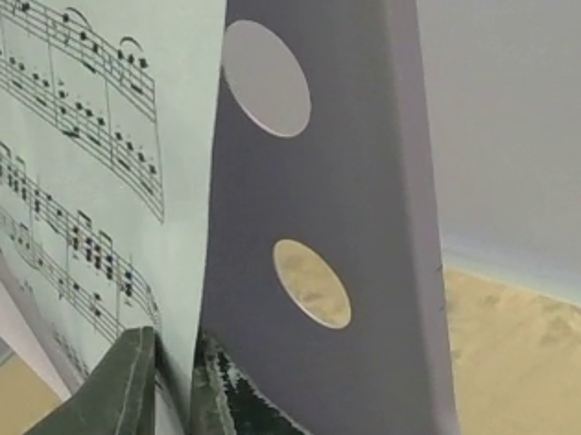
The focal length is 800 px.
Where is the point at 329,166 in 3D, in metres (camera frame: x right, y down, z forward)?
(0.006, -0.008, 0.128)

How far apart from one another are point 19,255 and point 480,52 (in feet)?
2.006

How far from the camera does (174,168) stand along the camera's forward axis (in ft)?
0.391

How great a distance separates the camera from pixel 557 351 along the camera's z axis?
75.8cm

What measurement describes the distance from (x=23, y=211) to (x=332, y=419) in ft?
0.269

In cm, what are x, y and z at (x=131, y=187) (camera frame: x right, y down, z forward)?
(-2.7, -0.5, 13.1)

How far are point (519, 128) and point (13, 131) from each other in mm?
647

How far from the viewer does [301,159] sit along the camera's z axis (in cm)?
13.0

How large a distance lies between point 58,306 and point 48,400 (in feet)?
2.376

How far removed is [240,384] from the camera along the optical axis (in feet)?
0.352

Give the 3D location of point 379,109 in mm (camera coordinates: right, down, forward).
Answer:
(12, -15, 119)

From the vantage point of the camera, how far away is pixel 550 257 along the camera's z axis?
0.822 meters

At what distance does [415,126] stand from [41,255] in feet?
0.308

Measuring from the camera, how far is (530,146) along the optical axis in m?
0.760

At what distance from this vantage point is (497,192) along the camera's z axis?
2.676 feet

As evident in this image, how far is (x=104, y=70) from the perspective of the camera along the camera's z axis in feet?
0.421

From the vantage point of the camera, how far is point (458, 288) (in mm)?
846
